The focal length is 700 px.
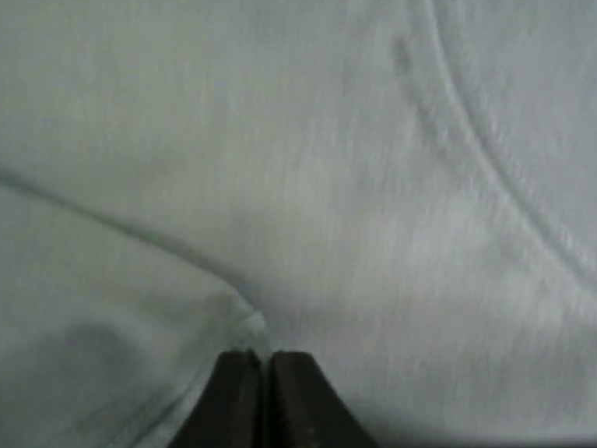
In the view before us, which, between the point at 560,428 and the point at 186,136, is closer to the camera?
the point at 186,136

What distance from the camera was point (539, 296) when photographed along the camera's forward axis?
125 mm

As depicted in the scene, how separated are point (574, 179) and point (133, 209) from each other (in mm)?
71

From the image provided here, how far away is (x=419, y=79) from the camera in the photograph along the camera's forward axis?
10.5 cm

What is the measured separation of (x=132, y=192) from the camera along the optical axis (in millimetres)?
116

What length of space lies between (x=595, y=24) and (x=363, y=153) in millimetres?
36

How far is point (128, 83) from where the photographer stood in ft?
0.343

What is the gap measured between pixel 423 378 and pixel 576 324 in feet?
0.093

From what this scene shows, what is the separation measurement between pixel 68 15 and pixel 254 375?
5.9 cm

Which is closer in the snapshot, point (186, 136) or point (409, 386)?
point (186, 136)

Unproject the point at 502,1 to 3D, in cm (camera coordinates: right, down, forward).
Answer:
(2.8, -3.0, 9.9)

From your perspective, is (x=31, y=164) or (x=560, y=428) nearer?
(x=31, y=164)

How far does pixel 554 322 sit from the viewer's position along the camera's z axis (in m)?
0.128

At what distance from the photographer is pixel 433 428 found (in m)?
0.142

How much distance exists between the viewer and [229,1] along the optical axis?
0.322 ft

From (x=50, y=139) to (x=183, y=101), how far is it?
2.3 centimetres

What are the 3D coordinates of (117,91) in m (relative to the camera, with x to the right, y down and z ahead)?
(-0.027, -0.020, 0.105)

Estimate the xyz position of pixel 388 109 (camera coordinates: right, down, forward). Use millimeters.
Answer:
(13, -17, 107)

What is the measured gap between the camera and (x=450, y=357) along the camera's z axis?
13.3 centimetres

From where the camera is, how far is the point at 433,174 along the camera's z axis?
113mm
